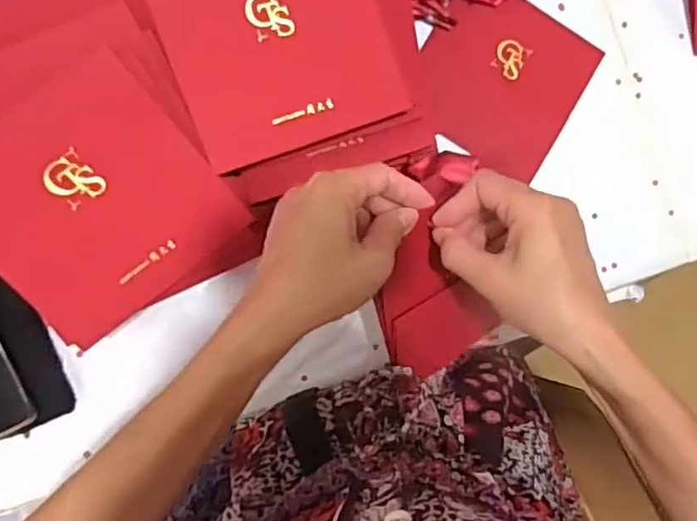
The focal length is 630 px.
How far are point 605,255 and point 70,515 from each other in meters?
0.433

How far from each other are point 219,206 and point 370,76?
0.440 feet

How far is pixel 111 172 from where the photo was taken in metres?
0.423

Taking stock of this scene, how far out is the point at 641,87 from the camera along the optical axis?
0.535m

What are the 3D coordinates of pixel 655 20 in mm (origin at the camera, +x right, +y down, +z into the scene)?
(276, -216, 532)

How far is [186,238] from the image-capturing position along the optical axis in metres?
0.437

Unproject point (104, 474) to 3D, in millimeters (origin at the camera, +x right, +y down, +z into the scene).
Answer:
(-114, 102, 323)

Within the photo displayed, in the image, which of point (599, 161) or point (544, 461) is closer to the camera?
point (544, 461)

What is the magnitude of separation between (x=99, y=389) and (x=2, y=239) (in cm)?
17.3

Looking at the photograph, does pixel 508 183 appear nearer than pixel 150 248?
Yes

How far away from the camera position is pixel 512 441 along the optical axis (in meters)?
0.475

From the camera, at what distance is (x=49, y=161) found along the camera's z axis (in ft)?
1.349

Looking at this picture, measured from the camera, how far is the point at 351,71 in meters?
0.431

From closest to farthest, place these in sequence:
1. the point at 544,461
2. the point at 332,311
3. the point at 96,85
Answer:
the point at 332,311
the point at 96,85
the point at 544,461

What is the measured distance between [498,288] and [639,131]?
0.285 m

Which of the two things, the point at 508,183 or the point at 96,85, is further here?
the point at 96,85

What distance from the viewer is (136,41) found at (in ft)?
1.350

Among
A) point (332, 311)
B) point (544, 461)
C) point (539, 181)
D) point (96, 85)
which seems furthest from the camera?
point (539, 181)

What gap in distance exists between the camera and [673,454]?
33.9 cm

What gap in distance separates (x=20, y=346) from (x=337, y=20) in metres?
0.336

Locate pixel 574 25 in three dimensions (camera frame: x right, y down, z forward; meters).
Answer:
(0.201, -0.208, 0.533)

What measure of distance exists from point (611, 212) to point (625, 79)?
120mm

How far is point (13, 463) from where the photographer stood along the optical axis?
0.534 metres
